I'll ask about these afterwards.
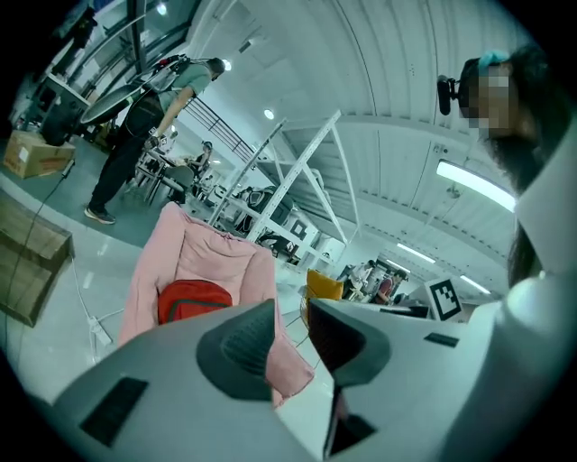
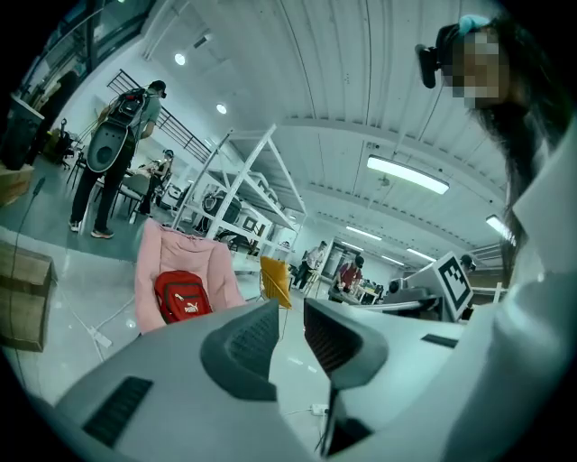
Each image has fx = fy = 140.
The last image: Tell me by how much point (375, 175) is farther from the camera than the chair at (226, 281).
roughly 1.23 metres

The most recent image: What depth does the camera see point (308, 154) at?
roughly 2.41 metres

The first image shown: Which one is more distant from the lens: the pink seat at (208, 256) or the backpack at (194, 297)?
the pink seat

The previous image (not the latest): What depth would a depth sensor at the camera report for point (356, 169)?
roughly 2.40 metres

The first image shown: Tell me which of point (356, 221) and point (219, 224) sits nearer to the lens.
point (356, 221)

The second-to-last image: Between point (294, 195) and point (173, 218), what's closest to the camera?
point (173, 218)

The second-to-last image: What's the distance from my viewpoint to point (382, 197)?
roughly 2.61 metres

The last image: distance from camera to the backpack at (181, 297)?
roughly 0.50 metres

